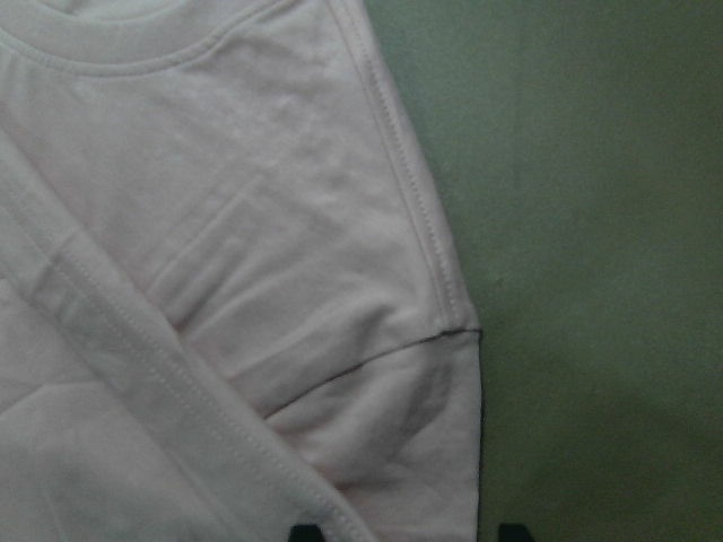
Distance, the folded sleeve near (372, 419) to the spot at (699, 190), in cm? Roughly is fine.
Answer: 12 centimetres
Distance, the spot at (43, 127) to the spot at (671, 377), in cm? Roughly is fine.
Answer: 22 centimetres
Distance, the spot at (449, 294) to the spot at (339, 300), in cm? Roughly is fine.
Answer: 3 centimetres
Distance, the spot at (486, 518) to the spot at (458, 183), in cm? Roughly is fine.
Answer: 10 centimetres
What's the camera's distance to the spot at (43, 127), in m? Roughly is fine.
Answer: 0.18 metres
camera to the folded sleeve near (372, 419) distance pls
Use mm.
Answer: 153 millimetres
